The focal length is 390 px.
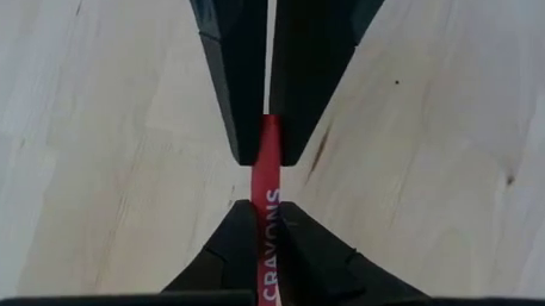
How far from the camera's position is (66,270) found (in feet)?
0.676

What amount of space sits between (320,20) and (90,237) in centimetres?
18.0

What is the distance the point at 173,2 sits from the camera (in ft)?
0.732

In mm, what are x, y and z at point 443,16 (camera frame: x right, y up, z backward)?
(86, 70, -207)

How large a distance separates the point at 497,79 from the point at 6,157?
0.275 m

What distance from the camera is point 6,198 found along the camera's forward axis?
0.707ft

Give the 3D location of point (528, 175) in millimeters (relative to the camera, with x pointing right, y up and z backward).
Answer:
(120, -11, -193)

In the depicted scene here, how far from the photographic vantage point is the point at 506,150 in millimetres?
195

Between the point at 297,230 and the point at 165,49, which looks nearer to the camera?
the point at 297,230

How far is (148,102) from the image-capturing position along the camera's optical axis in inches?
8.49

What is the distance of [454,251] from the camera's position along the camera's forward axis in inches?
7.50

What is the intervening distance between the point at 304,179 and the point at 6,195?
177mm

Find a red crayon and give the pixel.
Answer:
(265, 239)

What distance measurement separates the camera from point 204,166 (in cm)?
20.7

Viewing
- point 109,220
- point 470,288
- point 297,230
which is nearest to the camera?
point 297,230

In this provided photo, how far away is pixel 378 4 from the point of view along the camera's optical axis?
93mm

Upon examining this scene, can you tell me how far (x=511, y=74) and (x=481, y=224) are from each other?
2.94 inches

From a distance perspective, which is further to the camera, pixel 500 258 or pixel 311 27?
pixel 500 258
